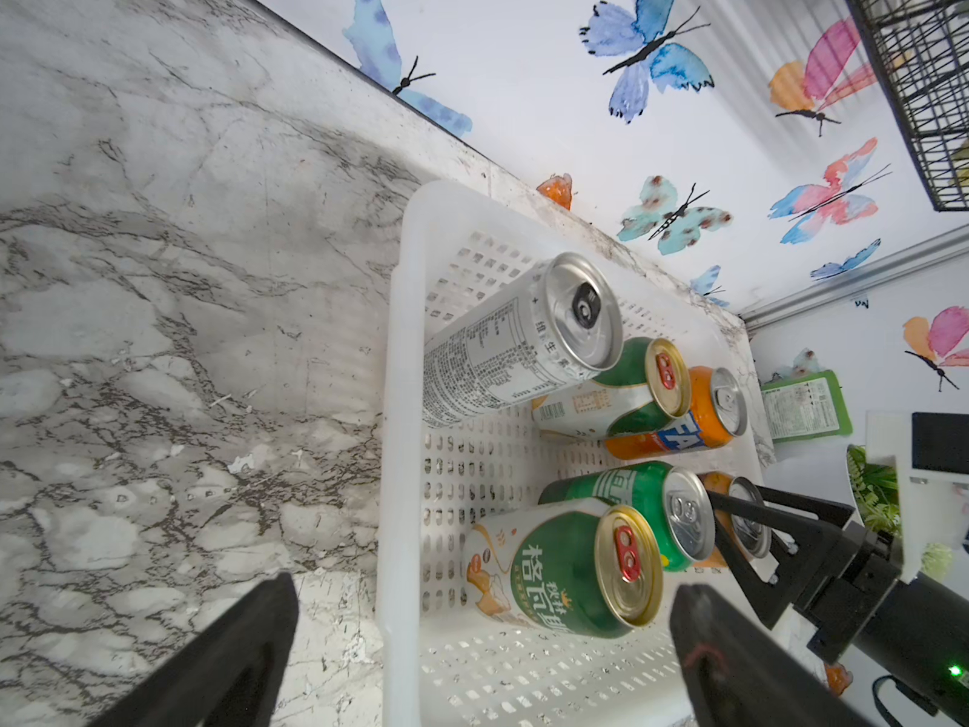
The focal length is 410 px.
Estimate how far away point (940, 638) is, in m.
0.20
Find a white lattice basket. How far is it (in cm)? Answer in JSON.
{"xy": [471, 670], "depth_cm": 21.7}
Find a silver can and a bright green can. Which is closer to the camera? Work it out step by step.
Silver can: at (539, 337), depth ≈ 17.5 cm
Bright green can: at (665, 491), depth ≈ 24.4 cm
Comparison: 17.5 < 24.4
Closer: silver can
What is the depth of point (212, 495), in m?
0.21
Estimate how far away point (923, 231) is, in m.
0.58
